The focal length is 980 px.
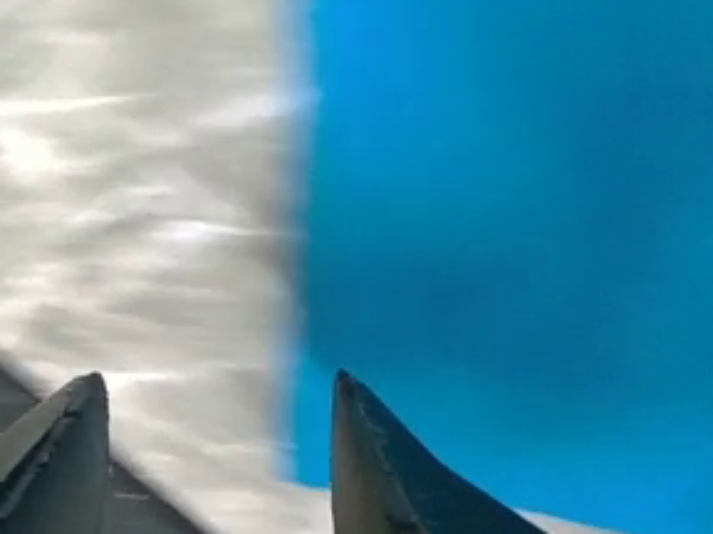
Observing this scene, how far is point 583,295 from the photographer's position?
17.9 centimetres

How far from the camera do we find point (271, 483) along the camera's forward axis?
0.738ft

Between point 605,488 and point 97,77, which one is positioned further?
point 605,488

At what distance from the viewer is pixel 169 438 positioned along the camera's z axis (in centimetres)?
22.1

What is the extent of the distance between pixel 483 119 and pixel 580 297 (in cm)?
4.0

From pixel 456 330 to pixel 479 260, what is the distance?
1.7 centimetres

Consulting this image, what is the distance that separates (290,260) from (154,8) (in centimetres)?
5.4

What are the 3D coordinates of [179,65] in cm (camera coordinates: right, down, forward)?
(-3.0, -3.4, 16.3)

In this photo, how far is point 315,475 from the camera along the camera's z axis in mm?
221

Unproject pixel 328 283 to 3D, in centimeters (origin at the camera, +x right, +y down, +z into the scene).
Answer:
(-0.6, 0.3, 18.6)

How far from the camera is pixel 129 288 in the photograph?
7.67 inches

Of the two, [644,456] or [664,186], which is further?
[644,456]

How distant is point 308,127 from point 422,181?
2.2 cm

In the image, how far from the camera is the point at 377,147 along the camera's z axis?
0.166 m

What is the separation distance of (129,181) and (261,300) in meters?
0.035

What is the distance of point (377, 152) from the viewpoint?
16.7 centimetres

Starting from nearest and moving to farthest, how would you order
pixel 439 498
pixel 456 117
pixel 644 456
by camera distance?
pixel 439 498 → pixel 456 117 → pixel 644 456

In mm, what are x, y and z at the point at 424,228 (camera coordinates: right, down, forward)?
(12, -7, 174)

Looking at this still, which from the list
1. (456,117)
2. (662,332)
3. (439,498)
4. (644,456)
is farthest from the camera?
(644,456)

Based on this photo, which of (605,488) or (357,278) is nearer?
(357,278)

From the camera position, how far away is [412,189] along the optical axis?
0.170m

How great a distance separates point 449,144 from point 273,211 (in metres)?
0.035

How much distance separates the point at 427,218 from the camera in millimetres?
173
